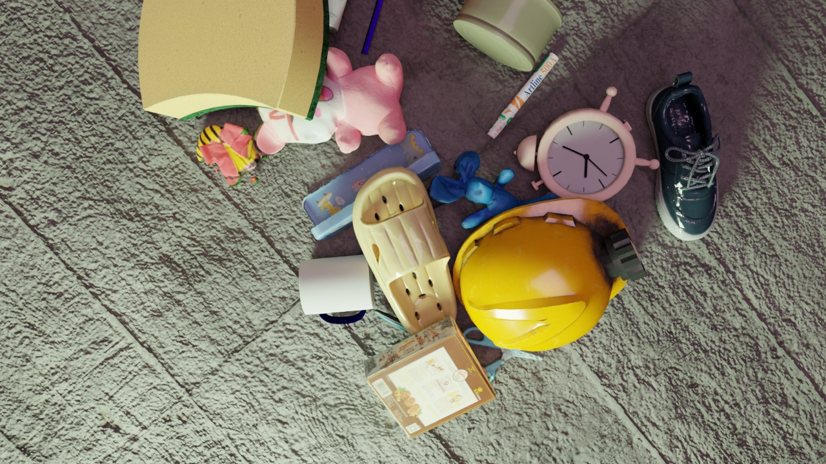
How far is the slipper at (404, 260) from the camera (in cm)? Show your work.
Edge pixels: (376, 173), (433, 324)
Real span across the view: about 21.8 cm
Span in pixels = sqrt((433 - 376)^2 + (324 - 173)^2) = 161 px
Focal length: about 590 px
Depth = focal length * real span / span in pixels = 590 * 21.8 / 161 = 79.9 cm
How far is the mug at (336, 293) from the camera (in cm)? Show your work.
Edge pixels: (298, 289), (372, 289)
Real span across the view: about 10.7 cm
Span in pixels = 372 - 298 = 74 px
Depth = focal length * real span / span in pixels = 590 * 10.7 / 74 = 85.3 cm
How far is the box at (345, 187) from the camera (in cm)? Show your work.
Edge pixels: (310, 220), (432, 146)
Real span across the view: about 20.3 cm
Span in pixels = sqrt((432 - 310)^2 + (220 - 146)^2) = 143 px
Depth = focal length * real span / span in pixels = 590 * 20.3 / 143 = 83.8 cm
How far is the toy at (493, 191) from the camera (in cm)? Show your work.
Edge pixels: (429, 189), (556, 197)
Real span across the view: about 17.9 cm
Span in pixels = sqrt((556 - 429)^2 + (197 - 189)^2) = 127 px
Depth = focal length * real span / span in pixels = 590 * 17.9 / 127 = 83.2 cm
